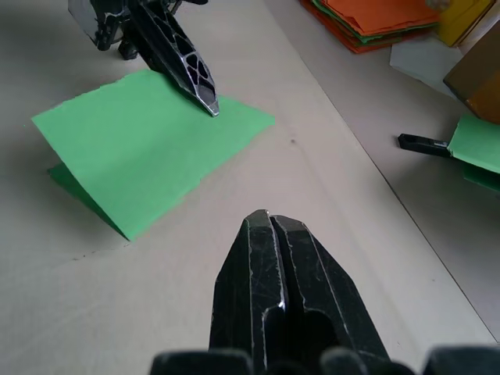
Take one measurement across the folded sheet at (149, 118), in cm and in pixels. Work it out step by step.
Real span ≈ 7.8 cm
Edges: (118, 79), (200, 180)
Span in the image = √((200 − 118)² + (180 − 79)²) = 130 px
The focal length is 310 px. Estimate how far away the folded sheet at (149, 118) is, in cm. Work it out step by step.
Distance = focal length × real span ÷ span in the image = 310 × 7.8 ÷ 130 = 18.6 cm
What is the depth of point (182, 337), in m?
0.166
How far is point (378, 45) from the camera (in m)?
0.397
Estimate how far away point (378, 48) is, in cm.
40.1
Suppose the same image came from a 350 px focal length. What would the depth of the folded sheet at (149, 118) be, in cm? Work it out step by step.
Distance = focal length × real span ÷ span in the image = 350 × 7.8 ÷ 130 = 21.0 cm
